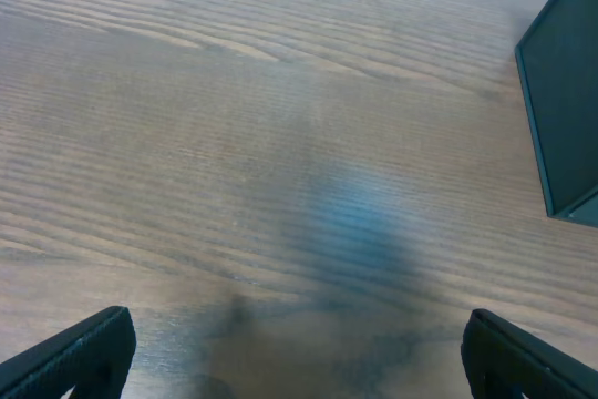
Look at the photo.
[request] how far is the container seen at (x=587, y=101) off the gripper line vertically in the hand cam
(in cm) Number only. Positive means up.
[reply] 3.1
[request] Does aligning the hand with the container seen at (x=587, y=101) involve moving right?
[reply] yes
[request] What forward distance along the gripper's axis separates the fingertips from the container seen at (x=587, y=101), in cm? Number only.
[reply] 15.1
